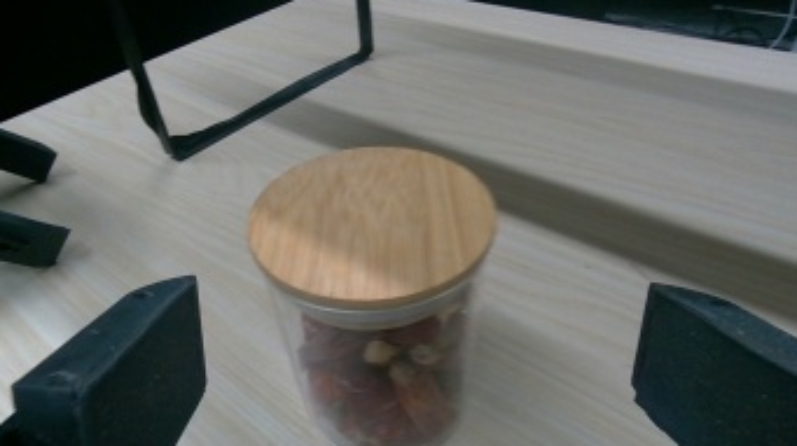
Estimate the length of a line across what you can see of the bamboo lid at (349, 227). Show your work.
Physical span ≈ 6.5 cm
Opposite edges: (248, 227), (494, 227)
Span in pixels = 494 − 248 = 246 px
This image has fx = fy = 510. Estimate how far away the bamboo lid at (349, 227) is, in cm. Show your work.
Depth = focal length × physical span / span in pixels = 510 × 6.5 / 246 = 13.5 cm
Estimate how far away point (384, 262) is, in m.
0.123
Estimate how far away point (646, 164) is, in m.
0.294
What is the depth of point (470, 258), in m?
0.122
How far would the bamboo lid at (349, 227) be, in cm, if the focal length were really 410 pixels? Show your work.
Depth = focal length × physical span / span in pixels = 410 × 6.5 / 246 = 10.8 cm
